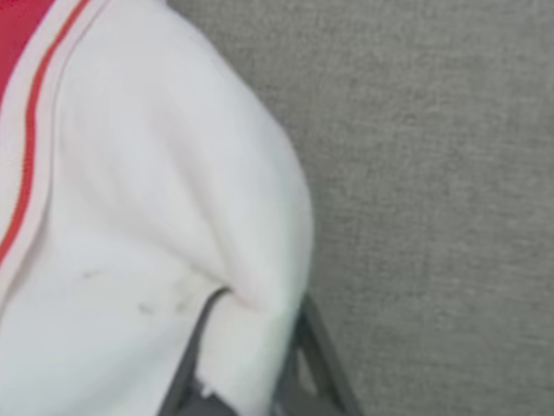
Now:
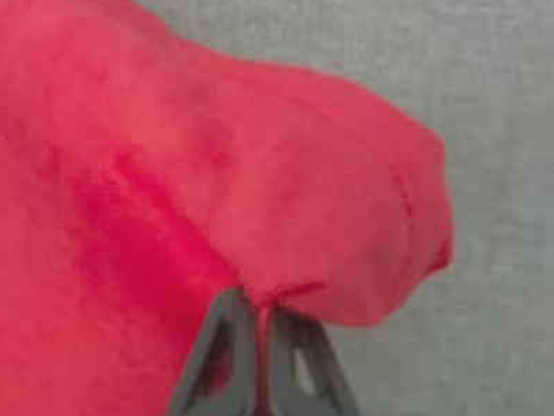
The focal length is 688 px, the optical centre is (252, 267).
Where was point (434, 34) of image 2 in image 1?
out of view
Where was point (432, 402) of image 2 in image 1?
out of view
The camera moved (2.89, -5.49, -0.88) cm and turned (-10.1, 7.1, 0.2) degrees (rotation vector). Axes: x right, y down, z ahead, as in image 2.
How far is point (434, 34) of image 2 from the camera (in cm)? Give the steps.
Match in image 1: out of view, so can't triangulate
Depth by eye ≈ 18.9 cm
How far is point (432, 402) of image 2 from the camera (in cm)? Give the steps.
Match in image 1: out of view, so can't triangulate
Depth by eye ≈ 17.4 cm
